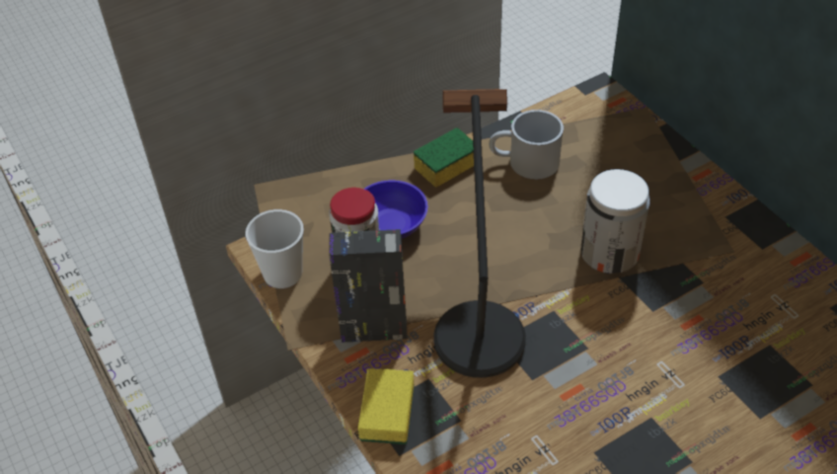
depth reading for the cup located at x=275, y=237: 1.58 metres
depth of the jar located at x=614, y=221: 1.49 metres
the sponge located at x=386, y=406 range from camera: 1.40 metres
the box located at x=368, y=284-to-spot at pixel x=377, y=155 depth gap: 0.81 metres
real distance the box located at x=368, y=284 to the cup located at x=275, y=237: 0.24 metres
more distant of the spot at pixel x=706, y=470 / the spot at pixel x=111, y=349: the spot at pixel x=706, y=470
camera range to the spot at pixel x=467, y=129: 2.33 metres
